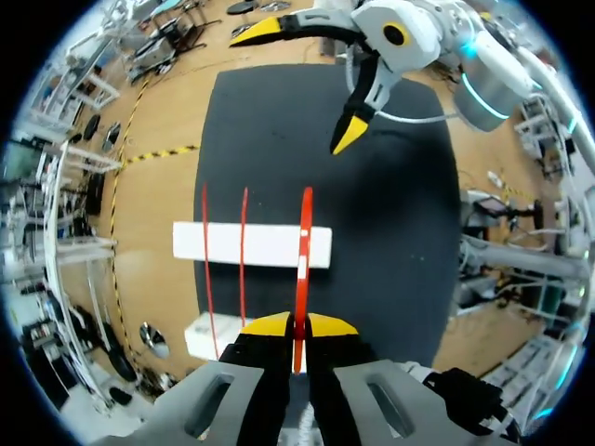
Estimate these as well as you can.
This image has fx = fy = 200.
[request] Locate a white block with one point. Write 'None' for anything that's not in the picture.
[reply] (252, 243)
